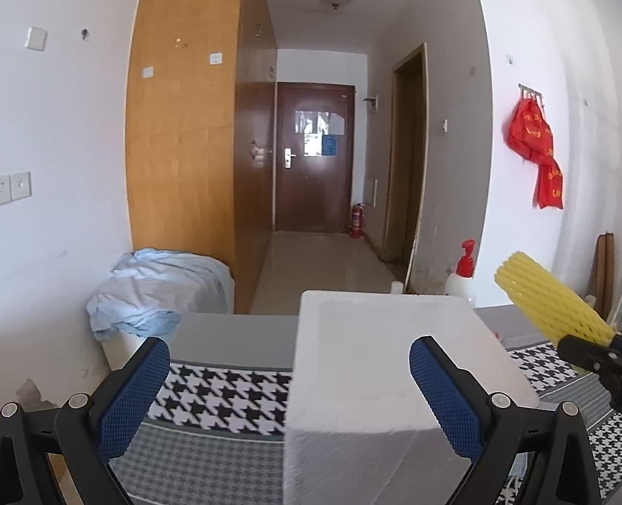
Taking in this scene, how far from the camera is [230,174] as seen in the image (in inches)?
50.99

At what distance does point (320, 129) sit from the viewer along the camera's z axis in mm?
3600

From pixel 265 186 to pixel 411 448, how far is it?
9.207ft

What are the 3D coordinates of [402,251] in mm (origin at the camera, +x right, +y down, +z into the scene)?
(958, -13, 2944)

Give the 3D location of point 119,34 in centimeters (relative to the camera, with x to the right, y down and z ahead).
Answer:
(-91.3, -108.9, 87.8)

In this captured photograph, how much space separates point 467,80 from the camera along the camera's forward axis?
1292 millimetres

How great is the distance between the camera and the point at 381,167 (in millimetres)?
3056

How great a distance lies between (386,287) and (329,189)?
1.87 m

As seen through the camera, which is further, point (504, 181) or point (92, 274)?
point (504, 181)

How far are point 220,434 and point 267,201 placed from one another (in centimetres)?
290.5

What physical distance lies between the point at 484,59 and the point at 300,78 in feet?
9.28

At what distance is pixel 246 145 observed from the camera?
1601mm

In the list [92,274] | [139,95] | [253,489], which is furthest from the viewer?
[139,95]

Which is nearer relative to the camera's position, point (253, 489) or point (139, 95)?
point (253, 489)

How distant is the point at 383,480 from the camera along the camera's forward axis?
15.5cm

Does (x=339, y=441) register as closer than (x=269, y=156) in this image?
Yes

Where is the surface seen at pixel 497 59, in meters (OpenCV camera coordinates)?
(1.010, -1.011, 1.036)

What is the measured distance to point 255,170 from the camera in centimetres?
207.9

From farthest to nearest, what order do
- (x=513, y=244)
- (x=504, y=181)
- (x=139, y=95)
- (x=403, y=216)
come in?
(x=403, y=216)
(x=513, y=244)
(x=504, y=181)
(x=139, y=95)

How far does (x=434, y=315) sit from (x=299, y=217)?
3.73 meters

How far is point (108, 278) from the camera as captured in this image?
44.69 inches

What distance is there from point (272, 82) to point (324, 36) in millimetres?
919

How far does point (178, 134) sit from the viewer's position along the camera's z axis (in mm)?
1209
